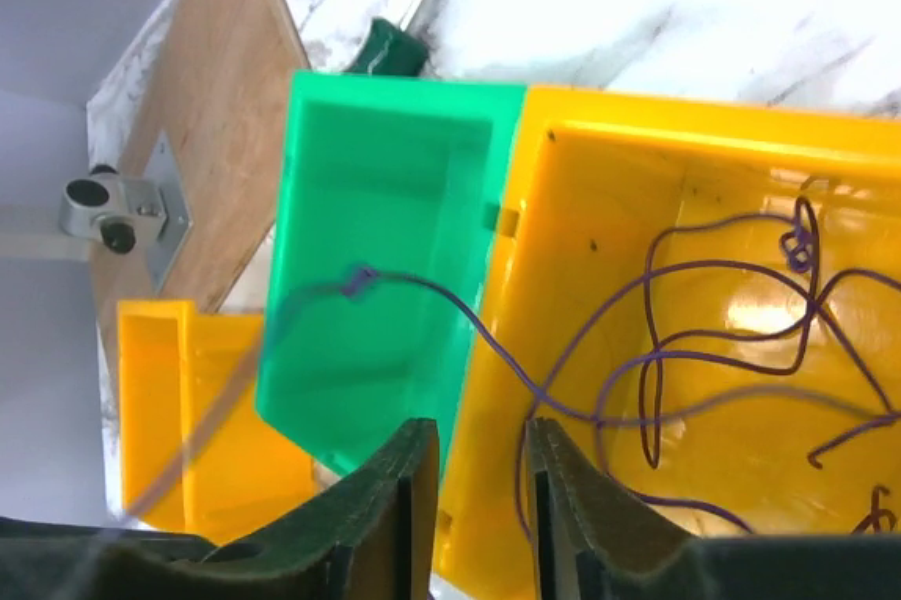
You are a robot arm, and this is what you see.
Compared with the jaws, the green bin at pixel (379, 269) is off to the left.
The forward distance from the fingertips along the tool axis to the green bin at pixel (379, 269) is 0.125 m.
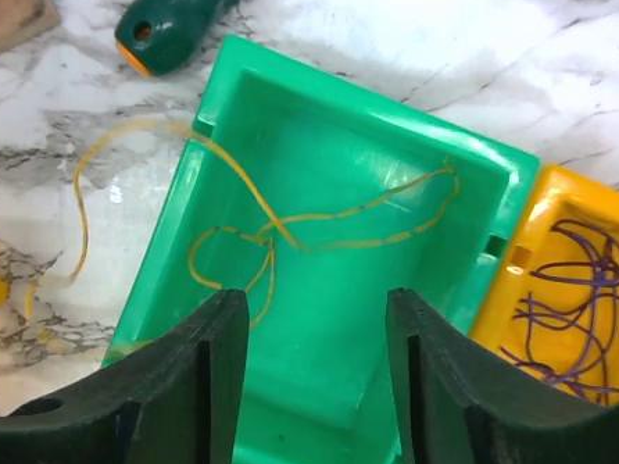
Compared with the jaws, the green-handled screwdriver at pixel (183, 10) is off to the left.
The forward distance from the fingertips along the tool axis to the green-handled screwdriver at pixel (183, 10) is 0.144 m.
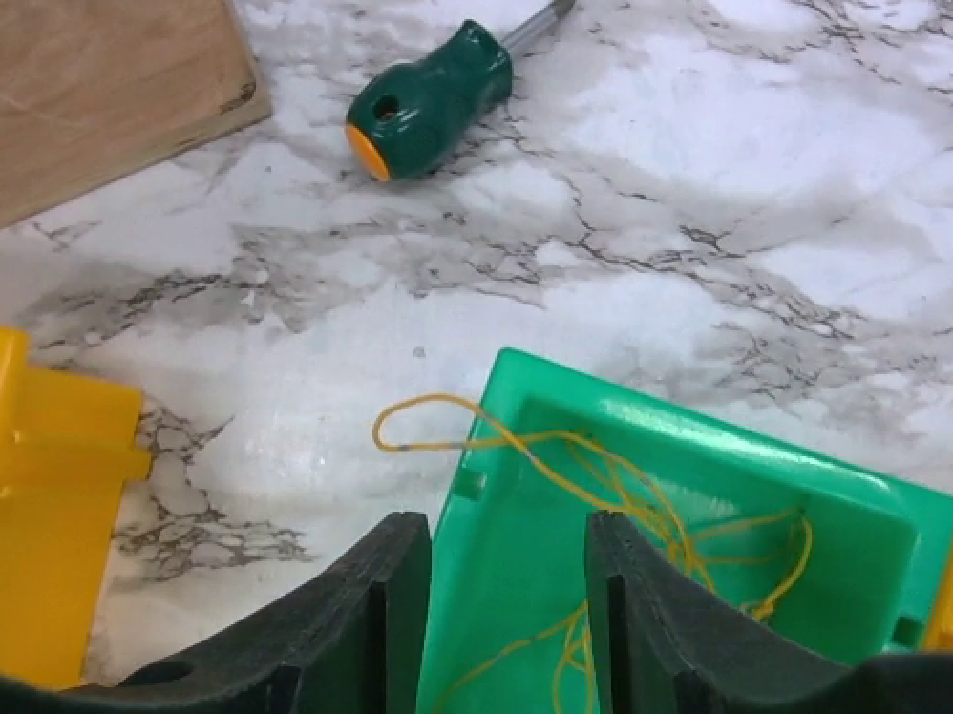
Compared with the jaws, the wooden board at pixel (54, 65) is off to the left.
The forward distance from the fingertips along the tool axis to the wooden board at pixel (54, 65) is 0.192 m.
